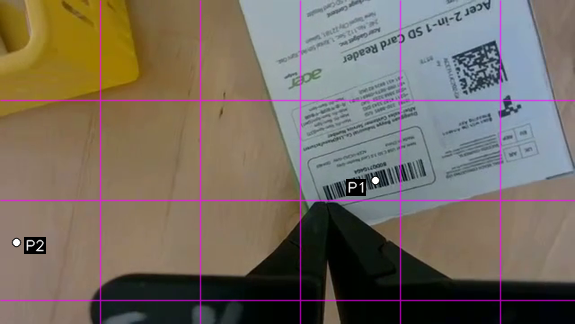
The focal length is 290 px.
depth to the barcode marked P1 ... 99 millimeters
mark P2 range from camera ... 141 millimeters
